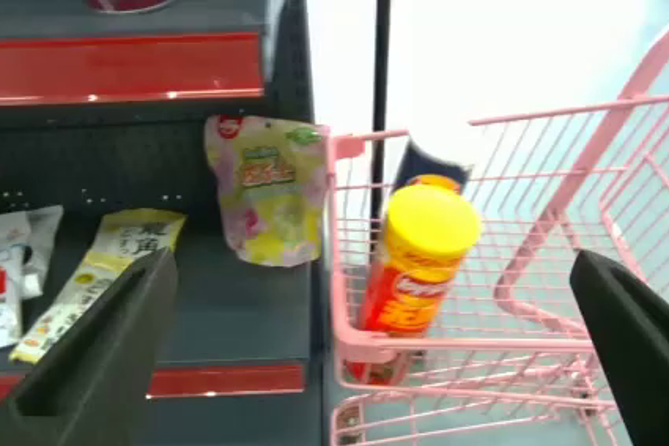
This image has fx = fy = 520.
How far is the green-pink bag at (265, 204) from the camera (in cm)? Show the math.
Physical size ≈ 20.1 cm
Edge pixels: (265, 117), (265, 265)
Size in the image = 265 - 117 = 148 px
Distance from the camera = focal length * physical size / size in the image = 520 * 20.1 / 148 = 70.6 cm
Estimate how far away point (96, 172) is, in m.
0.777
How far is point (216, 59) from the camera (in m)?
0.343
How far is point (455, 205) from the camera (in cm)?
37.9
